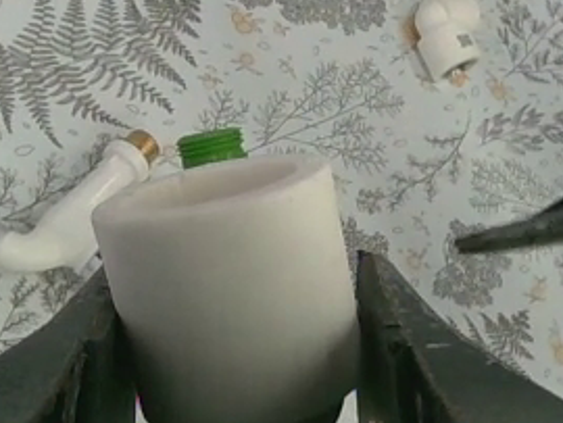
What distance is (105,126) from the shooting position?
46.8cm

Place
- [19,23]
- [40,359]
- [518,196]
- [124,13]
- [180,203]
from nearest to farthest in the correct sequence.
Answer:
1. [40,359]
2. [180,203]
3. [19,23]
4. [124,13]
5. [518,196]

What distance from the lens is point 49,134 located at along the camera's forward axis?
0.451 metres

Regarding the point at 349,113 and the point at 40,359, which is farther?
the point at 349,113

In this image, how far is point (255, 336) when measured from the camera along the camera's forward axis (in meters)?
0.116

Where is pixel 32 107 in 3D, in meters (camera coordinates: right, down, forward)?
(-0.140, -0.059, 0.452)

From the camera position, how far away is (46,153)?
17.63 inches

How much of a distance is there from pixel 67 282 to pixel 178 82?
143 mm

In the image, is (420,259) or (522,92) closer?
(420,259)

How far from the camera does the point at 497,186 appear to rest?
57.6 centimetres

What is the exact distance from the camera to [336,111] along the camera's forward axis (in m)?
0.540

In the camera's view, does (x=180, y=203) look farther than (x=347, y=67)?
No

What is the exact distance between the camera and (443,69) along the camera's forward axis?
0.563 metres

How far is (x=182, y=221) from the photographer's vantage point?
113mm

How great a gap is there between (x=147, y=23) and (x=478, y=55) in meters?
0.228

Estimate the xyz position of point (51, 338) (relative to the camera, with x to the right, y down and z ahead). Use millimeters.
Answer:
(-32, 17, 112)

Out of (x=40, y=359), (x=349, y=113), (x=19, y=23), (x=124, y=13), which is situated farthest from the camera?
(x=349, y=113)

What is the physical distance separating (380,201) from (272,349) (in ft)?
1.376

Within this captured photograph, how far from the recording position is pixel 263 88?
521 mm

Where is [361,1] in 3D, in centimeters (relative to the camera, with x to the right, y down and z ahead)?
(5.7, -15.1, 58.1)

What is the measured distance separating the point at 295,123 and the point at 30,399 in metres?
0.443

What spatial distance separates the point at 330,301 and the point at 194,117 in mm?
383
